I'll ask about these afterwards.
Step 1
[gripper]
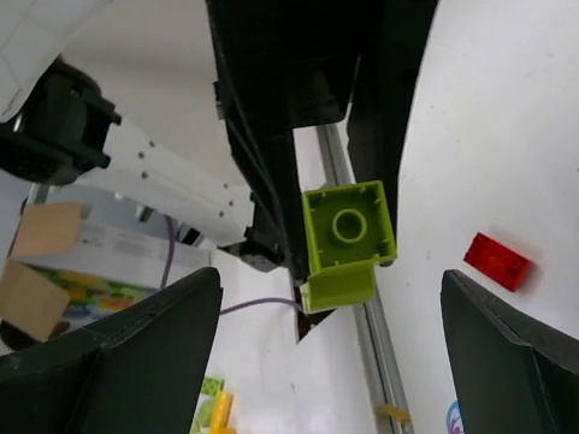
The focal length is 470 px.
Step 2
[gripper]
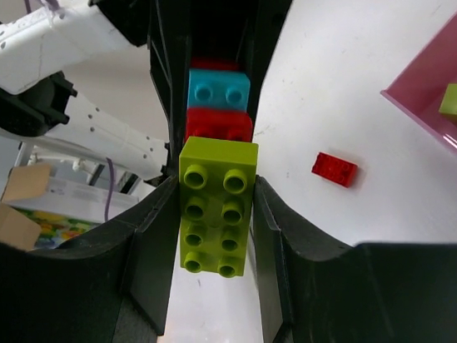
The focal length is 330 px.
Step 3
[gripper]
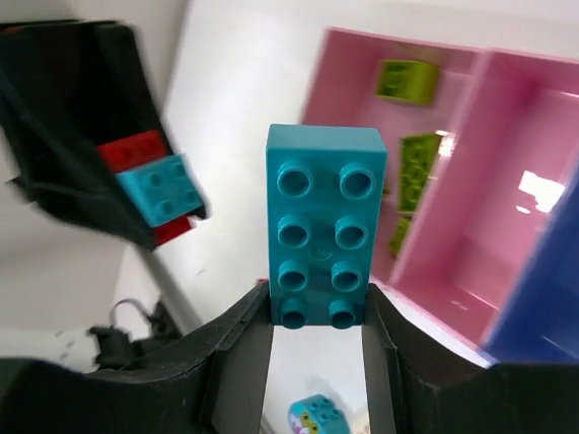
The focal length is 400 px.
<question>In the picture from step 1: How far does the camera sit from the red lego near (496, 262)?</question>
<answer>16.5 inches</answer>
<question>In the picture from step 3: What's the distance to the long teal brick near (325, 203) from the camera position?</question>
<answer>4.4 inches</answer>
